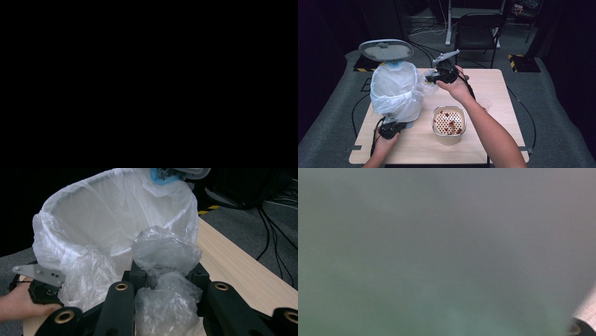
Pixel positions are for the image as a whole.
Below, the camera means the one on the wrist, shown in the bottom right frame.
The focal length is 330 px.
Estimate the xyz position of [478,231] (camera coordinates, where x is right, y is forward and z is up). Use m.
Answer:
(0.011, 0.111, 0.007)

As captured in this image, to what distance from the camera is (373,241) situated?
105 mm

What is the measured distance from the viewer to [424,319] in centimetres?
9.1

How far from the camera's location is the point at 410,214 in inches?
4.47

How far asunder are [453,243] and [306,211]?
0.161 feet

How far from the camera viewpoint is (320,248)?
103 millimetres

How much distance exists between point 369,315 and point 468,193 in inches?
2.27

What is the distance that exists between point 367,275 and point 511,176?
0.068m

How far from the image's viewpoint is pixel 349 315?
3.63 inches

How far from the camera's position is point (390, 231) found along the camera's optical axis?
10.8 cm

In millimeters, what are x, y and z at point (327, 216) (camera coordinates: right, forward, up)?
(-39, 110, 12)

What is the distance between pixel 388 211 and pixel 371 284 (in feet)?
0.095

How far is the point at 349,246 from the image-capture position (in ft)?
0.340

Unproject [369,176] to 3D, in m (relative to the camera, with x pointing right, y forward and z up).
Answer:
(-0.028, 0.122, 0.027)

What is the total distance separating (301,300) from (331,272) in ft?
0.035

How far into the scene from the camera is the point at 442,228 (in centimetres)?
11.1

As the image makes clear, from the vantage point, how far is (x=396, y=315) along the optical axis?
9.2 centimetres
